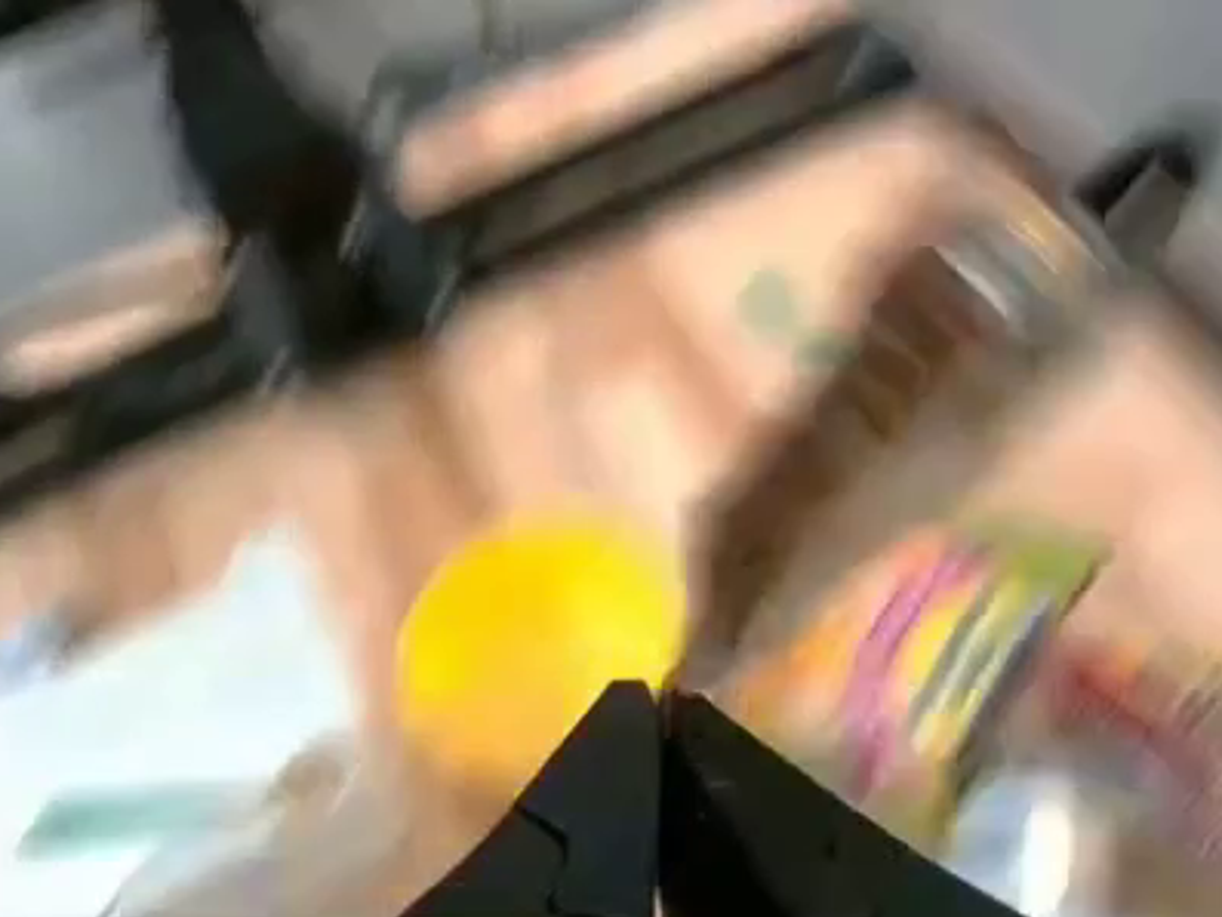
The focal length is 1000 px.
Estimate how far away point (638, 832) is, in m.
0.071
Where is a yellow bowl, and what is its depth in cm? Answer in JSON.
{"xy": [546, 616], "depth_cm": 43.4}
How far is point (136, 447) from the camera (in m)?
0.586
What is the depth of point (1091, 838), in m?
0.323
